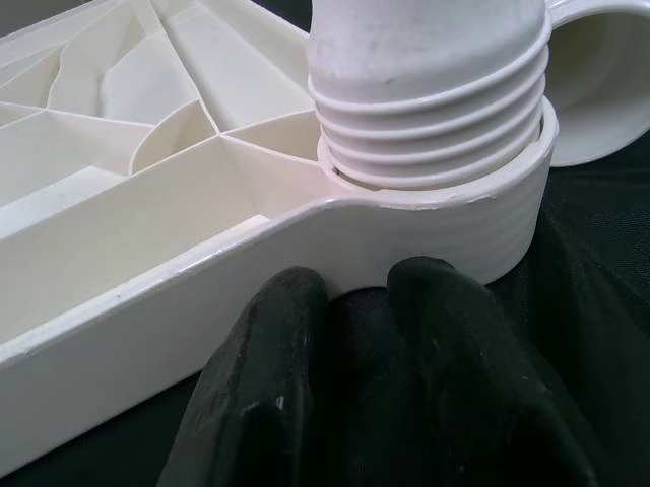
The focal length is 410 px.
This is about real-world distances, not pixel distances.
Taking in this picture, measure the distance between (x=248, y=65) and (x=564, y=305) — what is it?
0.173 meters

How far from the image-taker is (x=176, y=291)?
80mm

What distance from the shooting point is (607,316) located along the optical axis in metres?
0.088

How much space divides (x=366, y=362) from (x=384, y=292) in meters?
0.019

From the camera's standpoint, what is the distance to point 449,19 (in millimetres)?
65

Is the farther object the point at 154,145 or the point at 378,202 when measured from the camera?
the point at 154,145

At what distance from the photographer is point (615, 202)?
11.1 centimetres

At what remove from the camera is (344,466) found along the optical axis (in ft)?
0.283

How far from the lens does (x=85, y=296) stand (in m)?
0.129

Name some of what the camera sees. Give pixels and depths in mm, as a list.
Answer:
- threaded corner socket (447, 209): 78 mm

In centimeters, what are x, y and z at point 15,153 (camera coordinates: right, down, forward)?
(-13.1, -3.6, 17.3)

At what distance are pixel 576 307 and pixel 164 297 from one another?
8.7cm

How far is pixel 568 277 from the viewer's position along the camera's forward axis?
0.314 feet

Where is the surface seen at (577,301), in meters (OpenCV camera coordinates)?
(0.056, 0.014, 0.091)

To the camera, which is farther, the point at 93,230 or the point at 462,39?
the point at 93,230

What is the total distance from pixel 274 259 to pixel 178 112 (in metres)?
0.072

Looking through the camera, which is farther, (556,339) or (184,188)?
(184,188)

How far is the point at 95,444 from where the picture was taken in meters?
0.102
